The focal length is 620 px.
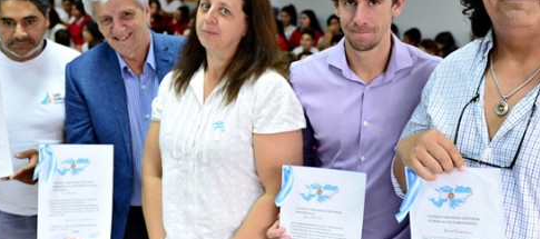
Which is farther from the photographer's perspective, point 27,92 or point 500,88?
point 27,92

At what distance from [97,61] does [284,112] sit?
0.76 meters

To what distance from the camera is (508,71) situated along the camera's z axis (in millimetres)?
1396

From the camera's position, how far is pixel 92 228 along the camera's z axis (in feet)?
6.71

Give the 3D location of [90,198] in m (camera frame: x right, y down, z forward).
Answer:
(-0.59, 0.26, 2.03)

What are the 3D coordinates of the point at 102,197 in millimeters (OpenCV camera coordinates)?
(-549, 255, 2034)

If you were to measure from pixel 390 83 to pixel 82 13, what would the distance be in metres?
7.47

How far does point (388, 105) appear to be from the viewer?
180 cm

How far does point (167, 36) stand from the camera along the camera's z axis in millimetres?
2276

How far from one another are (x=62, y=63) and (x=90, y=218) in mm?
582

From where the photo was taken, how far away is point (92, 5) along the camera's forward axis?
203 cm

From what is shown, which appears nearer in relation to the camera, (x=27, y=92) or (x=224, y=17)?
(x=224, y=17)

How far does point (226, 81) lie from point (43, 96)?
2.59 ft

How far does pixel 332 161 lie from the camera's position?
6.12 ft

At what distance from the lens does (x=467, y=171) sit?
1.33m

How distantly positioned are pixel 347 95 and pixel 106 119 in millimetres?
819

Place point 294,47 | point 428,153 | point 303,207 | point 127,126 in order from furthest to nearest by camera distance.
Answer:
point 294,47 → point 127,126 → point 303,207 → point 428,153

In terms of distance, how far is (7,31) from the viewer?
82.0 inches

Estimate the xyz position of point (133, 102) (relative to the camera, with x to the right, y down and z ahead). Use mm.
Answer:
(-474, -58, 2128)

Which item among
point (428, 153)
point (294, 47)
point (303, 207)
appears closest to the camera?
point (428, 153)

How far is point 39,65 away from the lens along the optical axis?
2.18 metres

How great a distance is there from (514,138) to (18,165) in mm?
1651

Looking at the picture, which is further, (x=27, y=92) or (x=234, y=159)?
(x=27, y=92)
